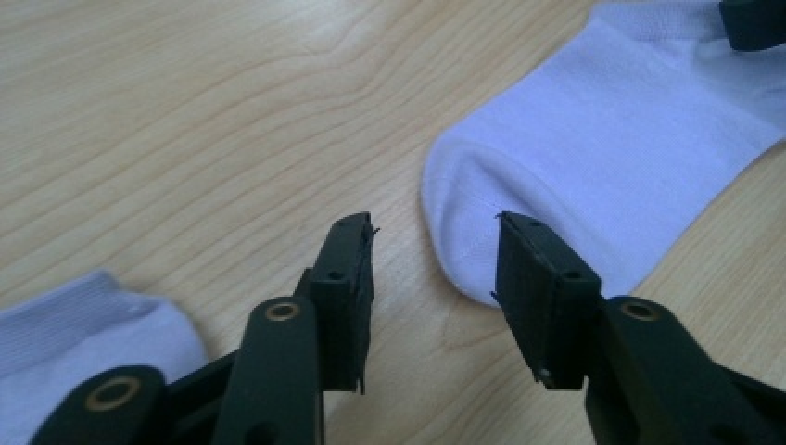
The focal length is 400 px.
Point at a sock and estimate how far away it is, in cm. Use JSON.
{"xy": [607, 147], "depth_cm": 14.8}
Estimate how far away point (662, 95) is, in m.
0.16
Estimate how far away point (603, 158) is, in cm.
14.6
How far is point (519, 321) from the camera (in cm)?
8.6
